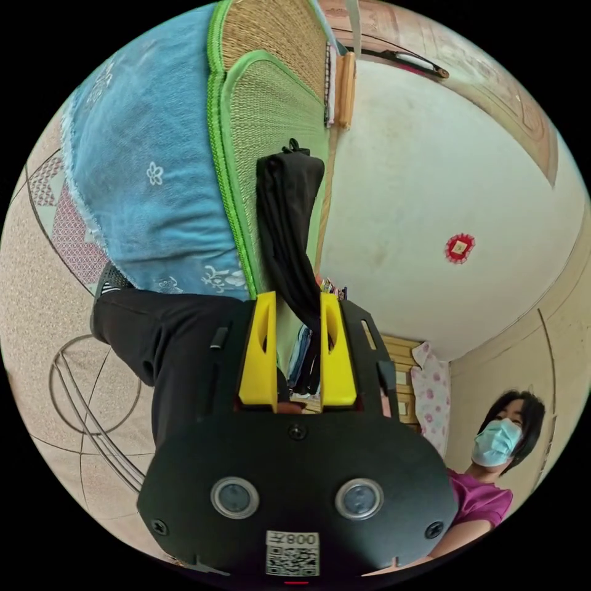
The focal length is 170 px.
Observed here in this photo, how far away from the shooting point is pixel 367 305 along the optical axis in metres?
2.823

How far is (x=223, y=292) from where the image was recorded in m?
0.553

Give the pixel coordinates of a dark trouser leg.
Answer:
(154, 332)

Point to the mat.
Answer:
(271, 111)

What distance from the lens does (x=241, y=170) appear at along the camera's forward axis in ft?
0.894

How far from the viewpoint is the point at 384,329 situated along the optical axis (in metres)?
3.263

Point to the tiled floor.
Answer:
(37, 308)

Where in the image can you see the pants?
(286, 209)
